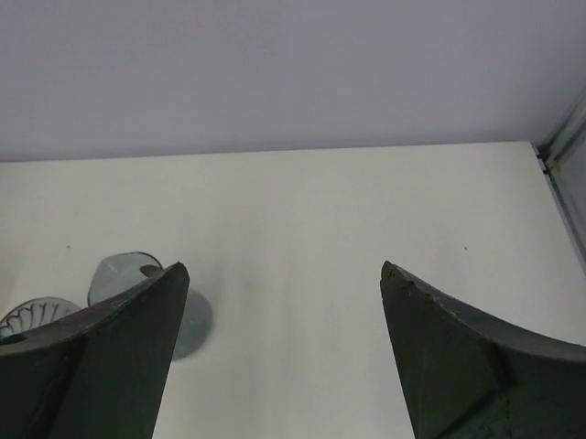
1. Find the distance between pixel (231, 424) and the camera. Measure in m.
Around 0.368 m.
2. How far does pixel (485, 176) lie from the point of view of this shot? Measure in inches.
Around 19.6 in.
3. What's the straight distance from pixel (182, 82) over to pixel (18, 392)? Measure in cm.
45.6 cm
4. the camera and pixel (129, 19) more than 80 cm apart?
no
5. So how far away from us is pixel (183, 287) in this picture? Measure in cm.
14.2 cm or so.
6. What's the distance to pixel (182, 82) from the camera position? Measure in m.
Maybe 0.452 m.
